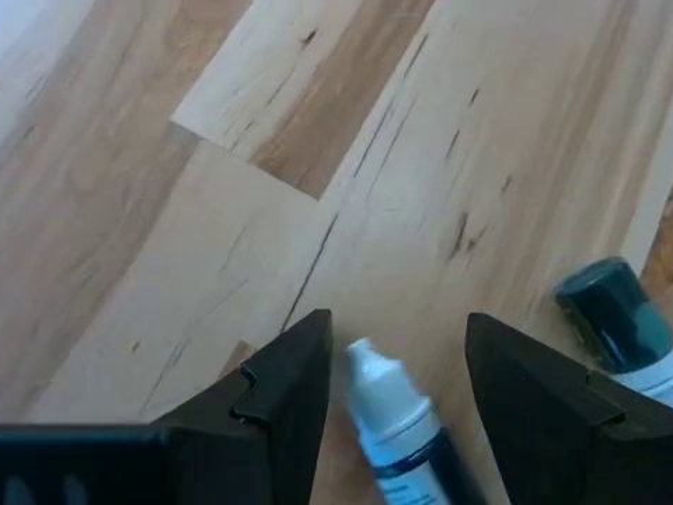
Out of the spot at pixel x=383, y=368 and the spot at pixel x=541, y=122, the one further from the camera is the spot at pixel x=541, y=122.
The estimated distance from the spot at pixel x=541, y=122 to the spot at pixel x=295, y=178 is 0.073 metres.
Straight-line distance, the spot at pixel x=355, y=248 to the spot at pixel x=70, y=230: 0.068 metres.
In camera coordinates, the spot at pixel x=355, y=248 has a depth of 0.116 metres.
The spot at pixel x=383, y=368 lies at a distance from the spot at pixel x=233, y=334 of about 0.036 metres.
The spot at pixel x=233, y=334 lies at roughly 0.109 metres from the camera.
